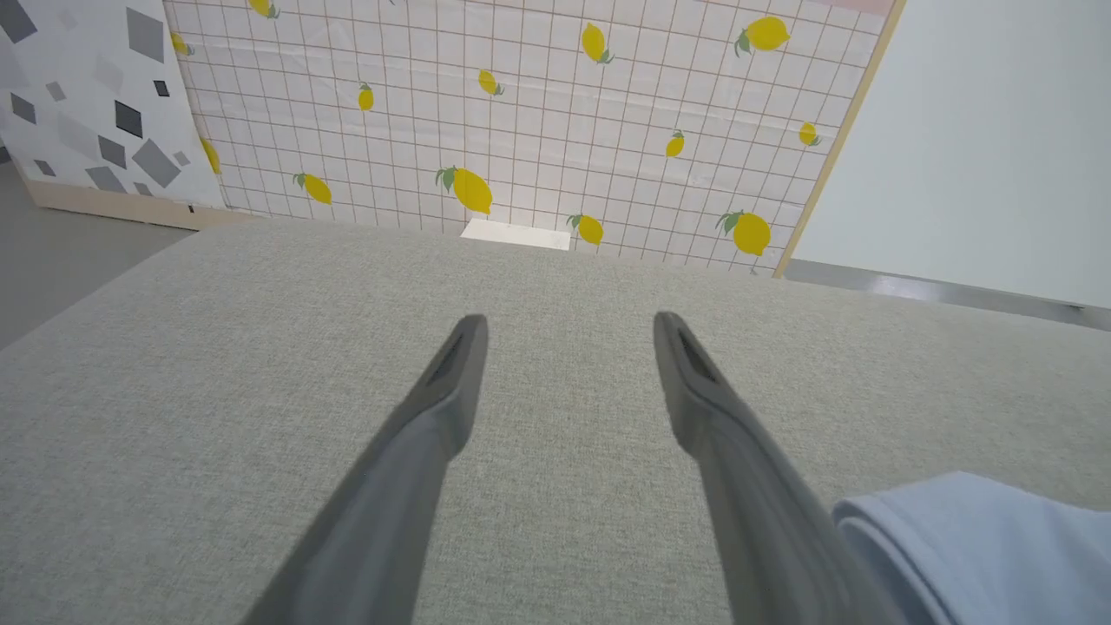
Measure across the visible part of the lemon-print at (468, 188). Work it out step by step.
True size ≈ 12.0 cm
Edge pixels: (444, 168), (489, 206)
Apparent size = sqrt((489 - 444)^2 + (206 - 168)^2) = 59 px
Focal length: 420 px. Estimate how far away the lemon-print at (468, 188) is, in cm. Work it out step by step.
Distance from the camera = focal length * true size / apparent size = 420 * 12.0 / 59 = 85.4 cm
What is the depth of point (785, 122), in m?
0.768
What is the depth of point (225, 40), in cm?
76.7
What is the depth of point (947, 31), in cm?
78.3
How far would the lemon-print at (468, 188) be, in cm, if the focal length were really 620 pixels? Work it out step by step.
Distance from the camera = focal length * true size / apparent size = 620 * 12.0 / 59 = 126.1 cm
